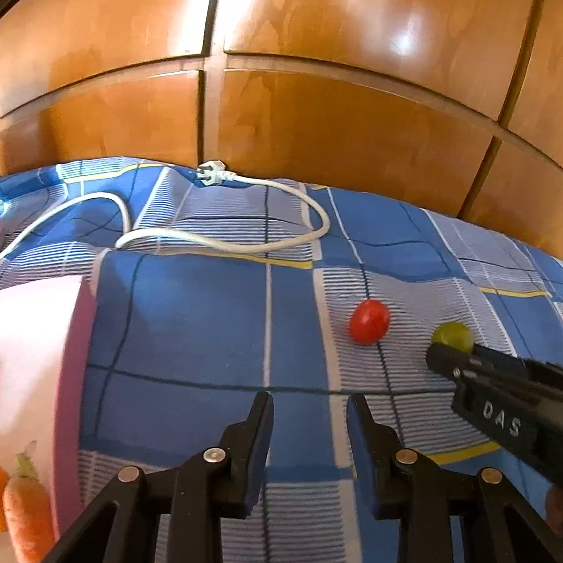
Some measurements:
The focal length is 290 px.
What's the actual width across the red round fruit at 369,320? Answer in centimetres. 2.5 centimetres
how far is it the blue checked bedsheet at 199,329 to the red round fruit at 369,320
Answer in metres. 0.107 metres
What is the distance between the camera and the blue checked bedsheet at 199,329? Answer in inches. 6.7 inches
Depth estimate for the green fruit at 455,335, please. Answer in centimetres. 17.7 centimetres
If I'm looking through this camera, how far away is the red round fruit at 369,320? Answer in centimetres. 17.9 centimetres
